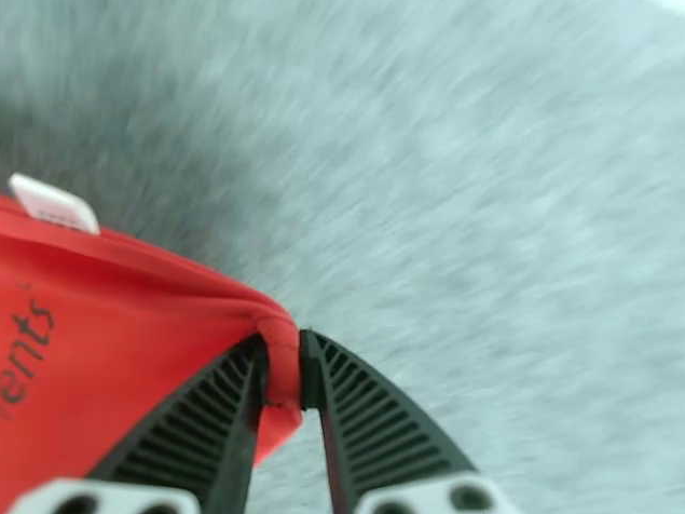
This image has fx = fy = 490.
the spot at (x=117, y=287) vs the spot at (x=364, y=336), which is further away
spot at (x=364, y=336)
When you look at this photo, can you tell me which of the two, the spot at (x=164, y=432) or the spot at (x=270, y=75), is positioned farther away from the camera that took it?
spot at (x=270, y=75)
Between the spot at (x=485, y=262) and the spot at (x=270, y=75), what's the distance (mm)?
143
Along the viewing direction, how far away is the spot at (x=186, y=201) (mm)?
234
Find the depth of the spot at (x=423, y=210). Answer in mm.
238
